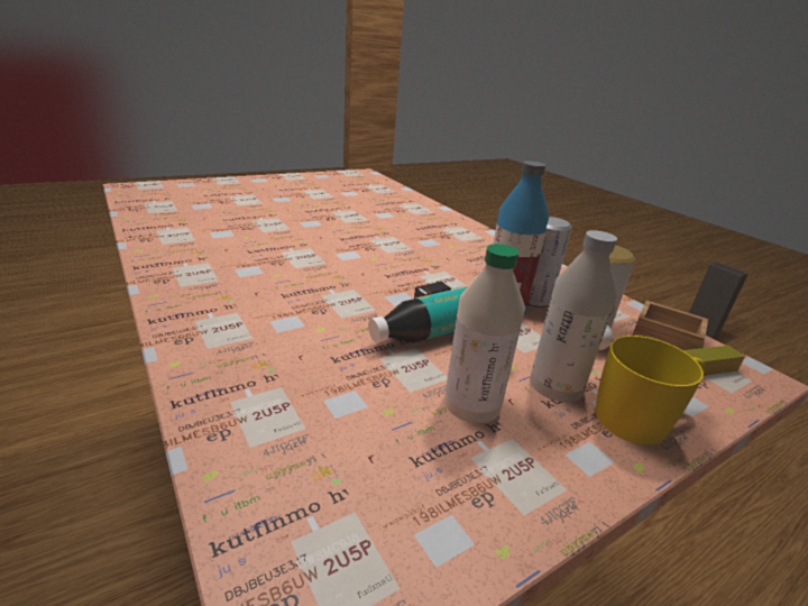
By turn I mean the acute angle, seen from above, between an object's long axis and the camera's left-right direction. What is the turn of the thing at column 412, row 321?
32°

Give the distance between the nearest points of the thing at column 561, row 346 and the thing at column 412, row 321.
0.100 m

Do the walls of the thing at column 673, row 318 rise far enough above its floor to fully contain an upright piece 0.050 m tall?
no

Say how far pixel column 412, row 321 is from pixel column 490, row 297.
0.170 m

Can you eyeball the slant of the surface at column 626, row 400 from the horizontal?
87°

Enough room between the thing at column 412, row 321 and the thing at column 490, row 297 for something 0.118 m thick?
no

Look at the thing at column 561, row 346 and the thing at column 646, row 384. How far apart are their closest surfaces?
0.011 m

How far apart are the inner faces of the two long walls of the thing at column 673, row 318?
0.055 m

